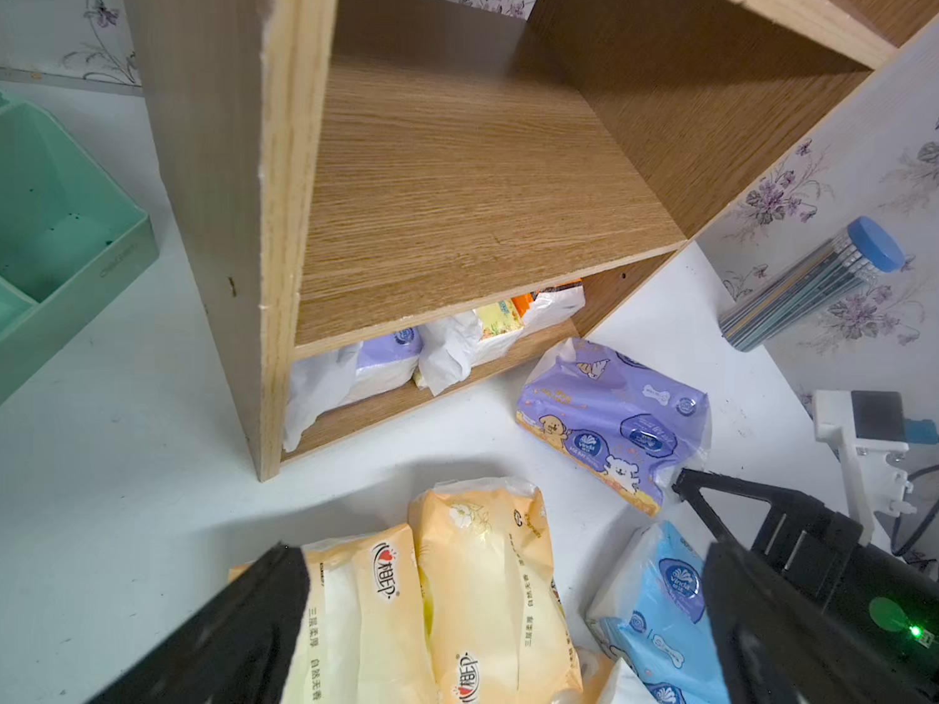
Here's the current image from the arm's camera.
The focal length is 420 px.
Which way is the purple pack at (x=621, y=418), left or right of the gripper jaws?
Right.
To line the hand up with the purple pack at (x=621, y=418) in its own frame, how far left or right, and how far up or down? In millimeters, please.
Right by 89 mm; down by 123 mm.
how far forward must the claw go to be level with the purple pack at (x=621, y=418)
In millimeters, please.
200 mm.
